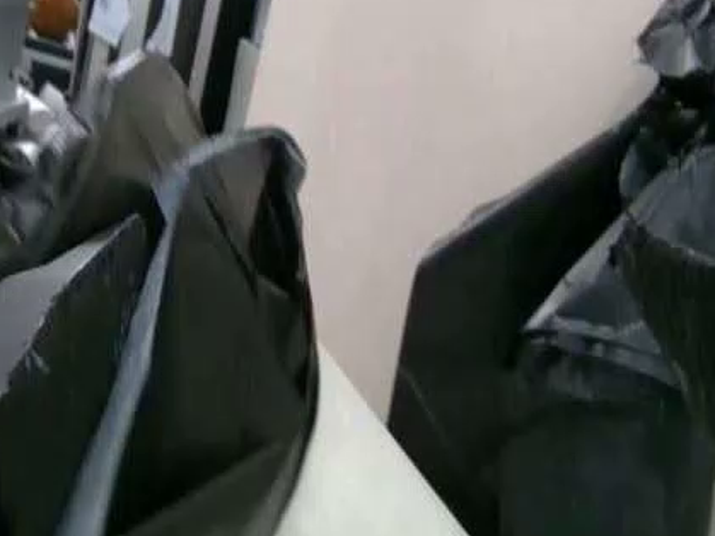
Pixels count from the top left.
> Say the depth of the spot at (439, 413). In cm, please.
39.7 cm.
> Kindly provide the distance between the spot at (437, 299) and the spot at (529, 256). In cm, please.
It's about 6.8 cm.
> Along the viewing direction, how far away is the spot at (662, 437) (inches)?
The spot at (662, 437) sits about 12.5 in away.
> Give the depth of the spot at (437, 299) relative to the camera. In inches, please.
Somewhere near 15.9 in.
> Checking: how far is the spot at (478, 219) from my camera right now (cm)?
The spot at (478, 219) sits about 40.3 cm away.
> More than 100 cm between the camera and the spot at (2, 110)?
yes
